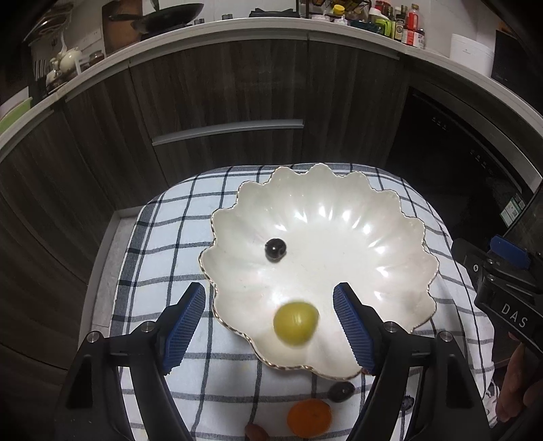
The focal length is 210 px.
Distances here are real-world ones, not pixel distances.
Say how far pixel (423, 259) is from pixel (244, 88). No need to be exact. 671 mm
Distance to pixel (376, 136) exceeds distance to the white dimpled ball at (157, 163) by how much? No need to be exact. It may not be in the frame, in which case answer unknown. unknown
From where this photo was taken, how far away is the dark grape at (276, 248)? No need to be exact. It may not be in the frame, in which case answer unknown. 260 mm
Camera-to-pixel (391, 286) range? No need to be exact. 233 mm
